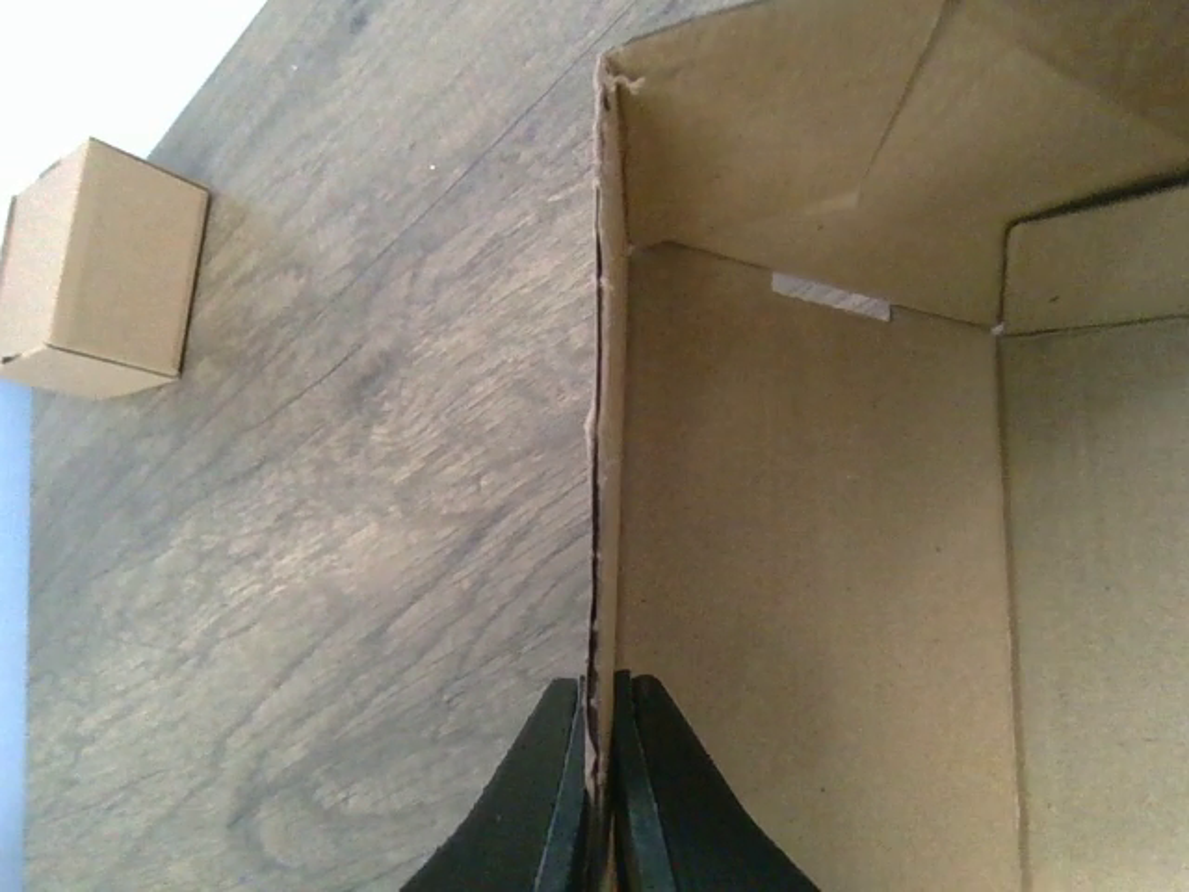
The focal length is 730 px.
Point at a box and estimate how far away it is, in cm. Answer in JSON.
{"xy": [104, 233], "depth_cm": 36.2}
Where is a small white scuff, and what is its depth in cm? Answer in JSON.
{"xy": [790, 287], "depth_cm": 13.0}
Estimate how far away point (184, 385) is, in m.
0.388
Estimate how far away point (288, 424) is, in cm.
32.4
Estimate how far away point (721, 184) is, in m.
0.104
